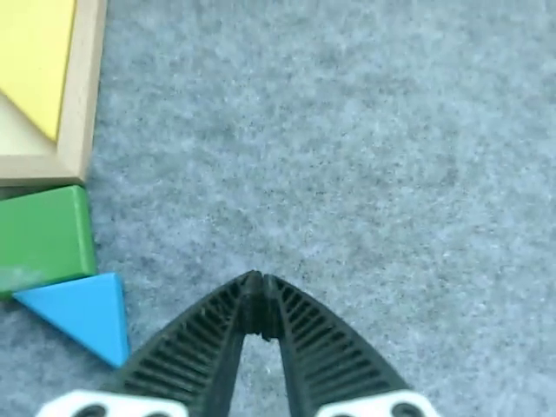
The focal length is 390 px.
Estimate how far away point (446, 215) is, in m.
0.16
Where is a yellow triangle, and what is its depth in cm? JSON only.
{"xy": [36, 26], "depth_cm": 16.5}
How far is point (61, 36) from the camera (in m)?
0.16
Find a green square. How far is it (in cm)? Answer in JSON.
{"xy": [47, 247], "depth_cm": 13.8}
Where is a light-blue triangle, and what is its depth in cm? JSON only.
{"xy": [85, 307], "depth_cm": 13.4}
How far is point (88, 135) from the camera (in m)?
0.16
